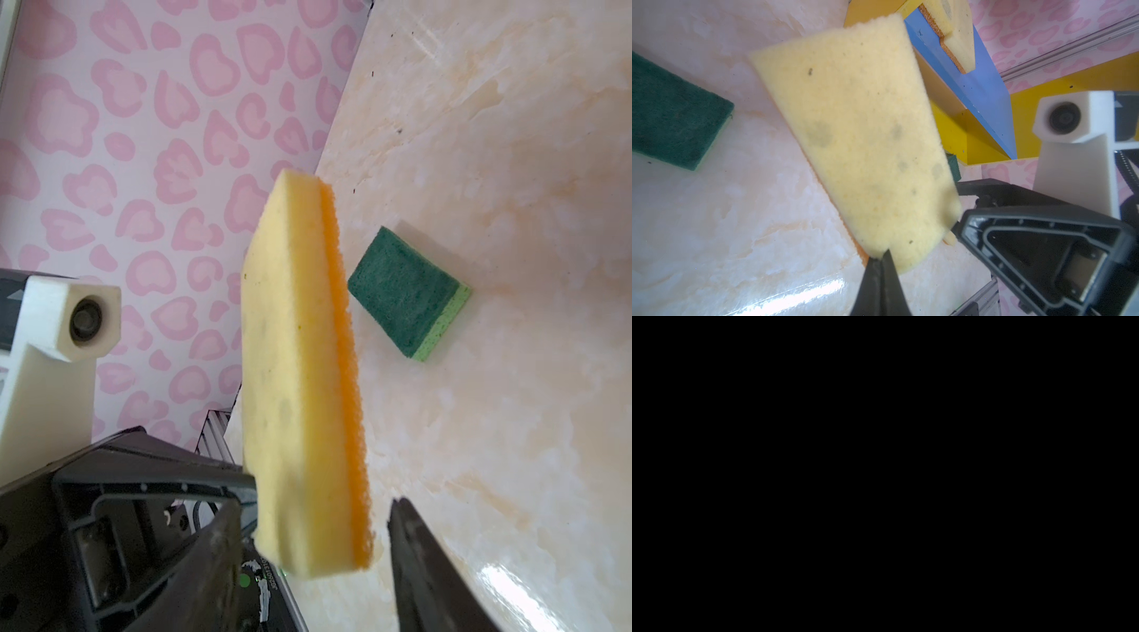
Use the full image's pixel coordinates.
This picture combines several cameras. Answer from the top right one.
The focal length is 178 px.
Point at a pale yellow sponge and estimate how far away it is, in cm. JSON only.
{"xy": [859, 137], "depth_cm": 7.8}
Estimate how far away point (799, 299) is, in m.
0.215
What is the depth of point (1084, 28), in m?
0.542
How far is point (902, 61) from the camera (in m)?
0.086
